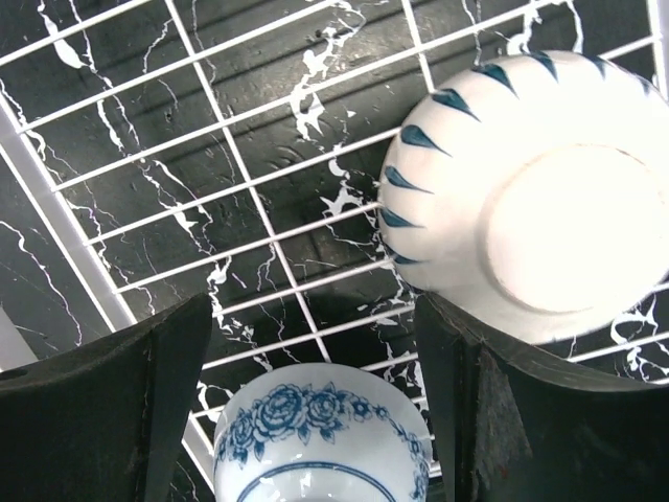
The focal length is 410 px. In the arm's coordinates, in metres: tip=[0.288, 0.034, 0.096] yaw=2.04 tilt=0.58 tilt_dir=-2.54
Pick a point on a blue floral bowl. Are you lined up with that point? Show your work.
Blue floral bowl: pixel (319, 431)
Going straight down, the gripper lands at: (330, 238)
Error right in the image ≈ 0.002 m
Error up in the image ≈ -0.065 m
Image right, in the arm's axes = (cos(yaw), sin(yaw)) = (cos(2.04), sin(2.04)) = (-0.452, 0.892)
Image up, in the arm's axes = (-sin(yaw), cos(yaw)) = (-0.892, -0.452)
Move = error right × image right + error up × image up = 0.002 × (-0.452, 0.892) + (-0.065) × (-0.892, -0.452) = (0.057, 0.031) m
Goal = tip + move = (0.288, 0.034) + (0.057, 0.031) = (0.345, 0.065) m
Length of the move = √(0.057² + 0.031²) = 0.065 m
Lined up (within 0.02 m)? 0.065 ≥ 0.02, so no
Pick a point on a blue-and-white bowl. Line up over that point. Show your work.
Blue-and-white bowl: pixel (524, 192)
Going straight down, the gripper lands at: (330, 238)
Error right in the image ≈ 0.066 m
Error up in the image ≈ 0.042 m
Image right, in the arm's axes = (cos(yaw), sin(yaw)) = (cos(2.04), sin(2.04)) = (-0.452, 0.892)
Image up, in the arm's axes = (-sin(yaw), cos(yaw)) = (-0.892, -0.452)
Move = error right × image right + error up × image up = 0.066 × (-0.452, 0.892) + 0.042 × (-0.892, -0.452) = (-0.067, 0.040) m
Goal = tip + move = (0.288, 0.034) + (-0.067, 0.040) = (0.221, 0.074) m
Length of the move = √((-0.067)² + 0.040²) = 0.078 m
Lined up before the move (within 0.02 m)? 0.078 ≥ 0.02, so no
